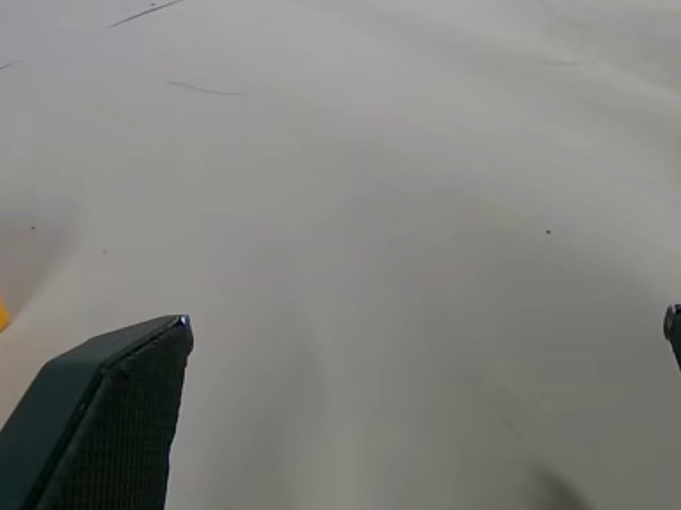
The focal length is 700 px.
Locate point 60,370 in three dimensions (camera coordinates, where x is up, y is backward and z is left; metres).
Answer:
(-0.012, -0.074, 0.030)

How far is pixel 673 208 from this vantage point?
0.599 feet

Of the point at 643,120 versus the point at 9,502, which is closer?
the point at 9,502

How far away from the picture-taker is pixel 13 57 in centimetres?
28.7

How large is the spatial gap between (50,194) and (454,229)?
0.118 meters

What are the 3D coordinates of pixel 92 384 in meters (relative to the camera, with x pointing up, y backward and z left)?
(-0.013, -0.072, 0.026)

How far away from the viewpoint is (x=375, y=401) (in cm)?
13.9

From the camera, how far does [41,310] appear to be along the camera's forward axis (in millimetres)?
170

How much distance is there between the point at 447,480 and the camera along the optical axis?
0.403ft

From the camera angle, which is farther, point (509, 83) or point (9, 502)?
point (509, 83)

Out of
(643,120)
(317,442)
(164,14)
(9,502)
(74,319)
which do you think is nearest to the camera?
(9,502)

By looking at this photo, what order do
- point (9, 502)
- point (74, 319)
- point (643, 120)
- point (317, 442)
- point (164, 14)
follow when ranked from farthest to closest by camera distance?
point (164, 14), point (643, 120), point (74, 319), point (317, 442), point (9, 502)

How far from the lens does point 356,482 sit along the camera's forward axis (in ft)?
0.407

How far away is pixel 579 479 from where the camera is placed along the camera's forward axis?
12.0 cm

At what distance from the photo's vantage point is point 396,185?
0.657 ft

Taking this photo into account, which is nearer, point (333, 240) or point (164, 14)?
point (333, 240)

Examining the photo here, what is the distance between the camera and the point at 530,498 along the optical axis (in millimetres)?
118

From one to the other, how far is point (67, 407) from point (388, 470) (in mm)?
72

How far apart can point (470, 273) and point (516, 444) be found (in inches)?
2.01

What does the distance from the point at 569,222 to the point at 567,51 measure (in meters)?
0.108

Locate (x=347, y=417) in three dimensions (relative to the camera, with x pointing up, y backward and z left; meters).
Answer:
(-0.032, -0.136, -0.001)

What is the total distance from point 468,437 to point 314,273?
6.0 cm

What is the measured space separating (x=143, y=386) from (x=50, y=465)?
22 millimetres
